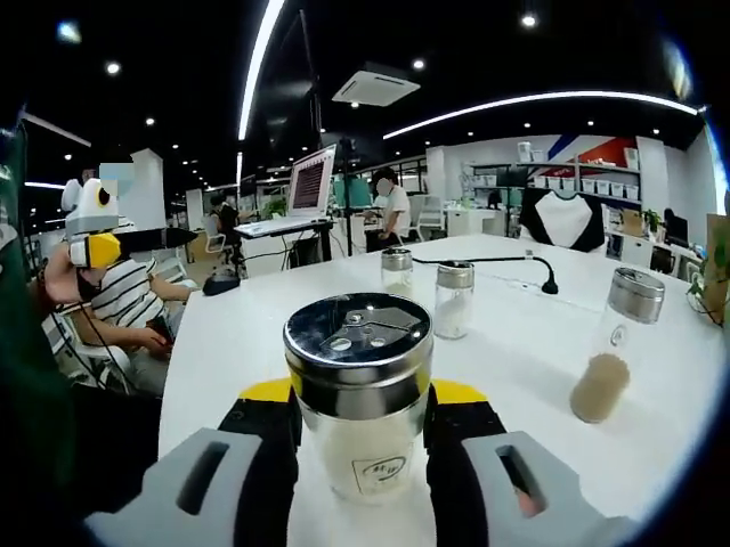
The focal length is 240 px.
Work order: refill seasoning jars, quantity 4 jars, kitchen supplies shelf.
- Depth to the surface at (541, 290), please. Report lengths in centimetres. Tell me briefly.
- Roughly 37.1 centimetres.
- How far does the seasoning bottle at (357, 393) lie from the point of view of this shot (centimetres)? Tell me briefly.
- The camera is 6.5 centimetres from the seasoning bottle at (357, 393).
- How far back from the lens is the surface at (554, 237) (centimetres)? Tell me briefly.
- Roughly 85.3 centimetres.
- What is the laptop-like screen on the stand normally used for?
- It is normally used to display information from a computer.
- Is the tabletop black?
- No, the tabletop is white.
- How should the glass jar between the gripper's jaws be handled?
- Grip gently and keep it upright.
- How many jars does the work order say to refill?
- 4 jars
- Distance from camera to the surface at (371, 260): does it exceed 40 centimetres?
- yep
